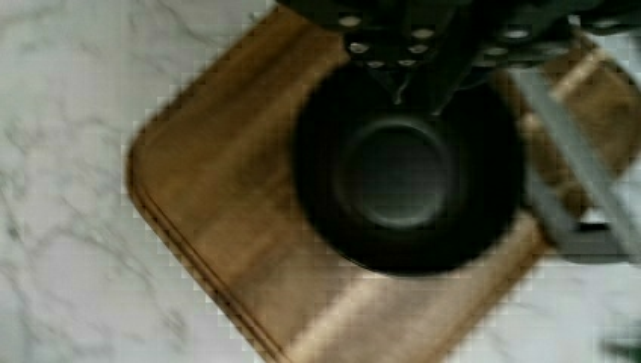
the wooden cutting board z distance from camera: 40.4cm
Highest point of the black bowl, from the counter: 7.5cm
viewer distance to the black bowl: 39.0cm
